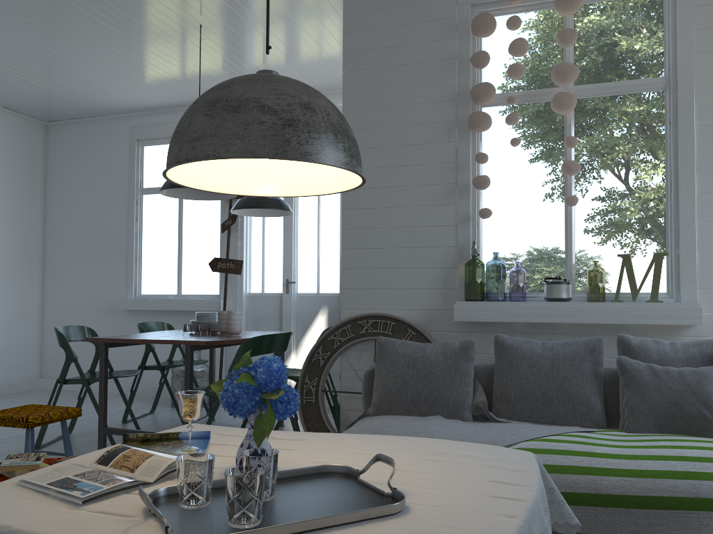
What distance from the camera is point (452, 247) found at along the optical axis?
432 cm

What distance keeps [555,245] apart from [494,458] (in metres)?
2.46

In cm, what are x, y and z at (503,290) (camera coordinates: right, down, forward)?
(259, 21, 1092)

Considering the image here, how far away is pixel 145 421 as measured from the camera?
6170 millimetres

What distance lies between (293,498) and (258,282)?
19.7 feet

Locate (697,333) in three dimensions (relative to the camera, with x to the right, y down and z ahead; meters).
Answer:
(2.10, 0.34, 3.81)

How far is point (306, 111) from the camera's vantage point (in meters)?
1.65

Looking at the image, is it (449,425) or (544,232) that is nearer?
(449,425)

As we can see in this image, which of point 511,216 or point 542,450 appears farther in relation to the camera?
point 511,216

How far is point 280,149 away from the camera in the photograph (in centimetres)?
159

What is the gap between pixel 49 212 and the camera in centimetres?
849

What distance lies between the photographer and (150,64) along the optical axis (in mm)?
6426

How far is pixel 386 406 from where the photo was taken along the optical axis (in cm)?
371

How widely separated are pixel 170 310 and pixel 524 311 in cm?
514

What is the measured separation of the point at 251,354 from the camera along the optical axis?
4.19 meters

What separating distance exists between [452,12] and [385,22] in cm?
49

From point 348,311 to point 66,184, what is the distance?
5.69m

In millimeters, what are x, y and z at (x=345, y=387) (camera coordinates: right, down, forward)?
(-79, 805, 4533)

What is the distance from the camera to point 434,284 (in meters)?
4.35

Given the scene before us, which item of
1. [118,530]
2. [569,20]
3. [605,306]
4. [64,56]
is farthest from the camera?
[64,56]

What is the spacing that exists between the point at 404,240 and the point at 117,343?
242cm

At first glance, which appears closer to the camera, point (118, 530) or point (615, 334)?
point (118, 530)

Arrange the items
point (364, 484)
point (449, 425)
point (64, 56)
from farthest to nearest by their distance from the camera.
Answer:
1. point (64, 56)
2. point (449, 425)
3. point (364, 484)
